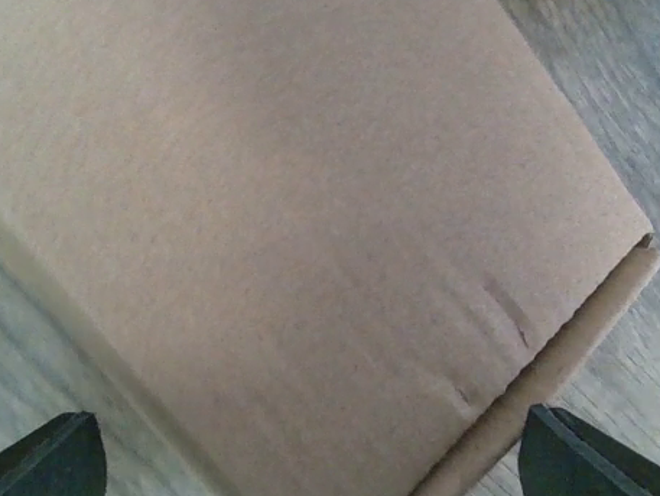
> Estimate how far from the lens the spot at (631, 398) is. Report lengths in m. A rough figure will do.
0.17 m.
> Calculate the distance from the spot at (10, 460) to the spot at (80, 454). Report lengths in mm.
12 mm.
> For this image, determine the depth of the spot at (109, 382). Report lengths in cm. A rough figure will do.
12 cm.
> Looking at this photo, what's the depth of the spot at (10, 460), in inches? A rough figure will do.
3 in.
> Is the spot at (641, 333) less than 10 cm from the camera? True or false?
False.
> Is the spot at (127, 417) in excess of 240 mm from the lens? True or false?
False.
